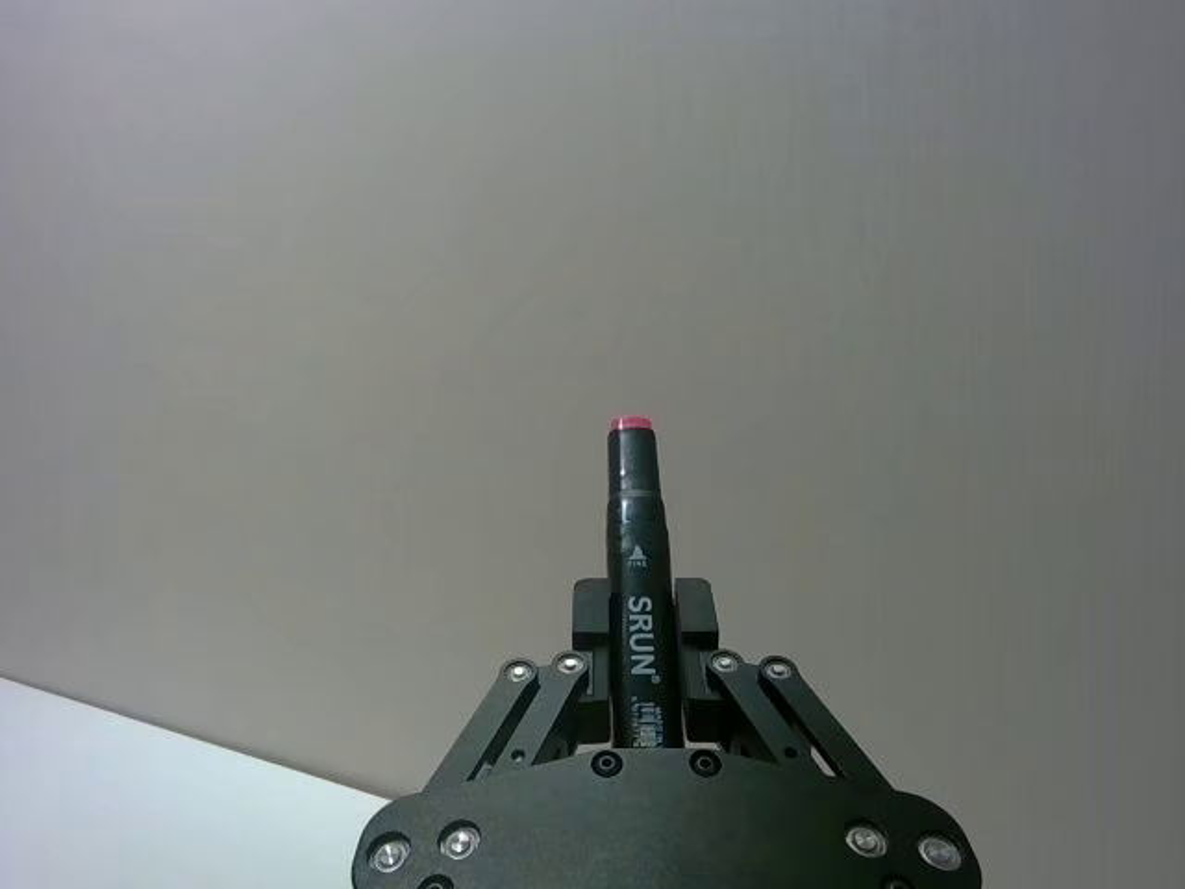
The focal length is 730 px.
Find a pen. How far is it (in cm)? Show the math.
Location: (634, 538)
Edges: (609, 584), (670, 581)
Apparent span = √((670 - 609)² + (584 - 581)²) = 61 px
True span ≈ 1.4 cm
Distance = focal length · true span / apparent span = 730 · 1.4 / 61 = 16.8 cm
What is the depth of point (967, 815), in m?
0.297
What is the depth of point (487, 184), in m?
0.371
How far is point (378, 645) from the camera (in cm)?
44.0
